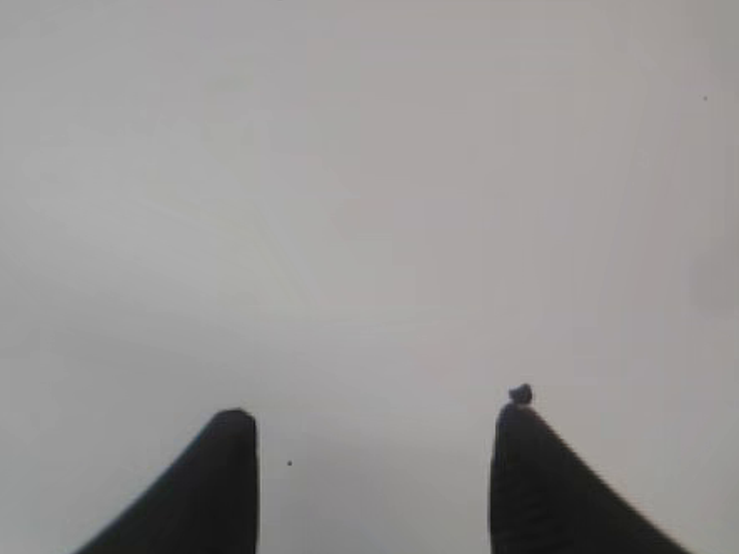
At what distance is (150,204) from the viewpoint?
1.051ft

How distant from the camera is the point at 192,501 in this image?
0.092 meters

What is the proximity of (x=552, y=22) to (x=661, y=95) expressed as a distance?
0.191 feet

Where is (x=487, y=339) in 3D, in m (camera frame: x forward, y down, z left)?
(0.344, 0.026, -0.049)

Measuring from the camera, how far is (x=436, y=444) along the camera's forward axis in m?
0.338

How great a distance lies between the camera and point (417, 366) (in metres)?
0.338

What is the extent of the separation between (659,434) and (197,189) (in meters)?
0.219

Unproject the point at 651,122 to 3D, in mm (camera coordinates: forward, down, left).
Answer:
(361, -68, -123)

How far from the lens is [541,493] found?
94 mm

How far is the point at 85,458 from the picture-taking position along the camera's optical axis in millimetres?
312

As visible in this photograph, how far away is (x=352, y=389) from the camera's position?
0.332 m

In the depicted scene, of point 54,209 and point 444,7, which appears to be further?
point 444,7

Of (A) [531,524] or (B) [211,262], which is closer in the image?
(A) [531,524]

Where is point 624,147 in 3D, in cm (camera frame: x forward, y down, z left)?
(35.8, -5.6, -11.1)

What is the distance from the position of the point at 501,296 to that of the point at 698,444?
4.23 inches

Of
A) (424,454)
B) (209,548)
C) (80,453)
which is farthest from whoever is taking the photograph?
(424,454)

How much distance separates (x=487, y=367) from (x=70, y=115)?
19.4cm

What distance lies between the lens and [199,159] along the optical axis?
32.5cm

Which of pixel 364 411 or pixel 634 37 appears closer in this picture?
pixel 364 411

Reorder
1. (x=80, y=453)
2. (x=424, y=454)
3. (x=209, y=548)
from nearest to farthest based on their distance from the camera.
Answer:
(x=209, y=548) → (x=80, y=453) → (x=424, y=454)

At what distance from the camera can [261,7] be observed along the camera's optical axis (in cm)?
33.1

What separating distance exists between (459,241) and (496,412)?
7.3 centimetres

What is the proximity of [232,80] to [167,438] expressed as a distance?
143mm
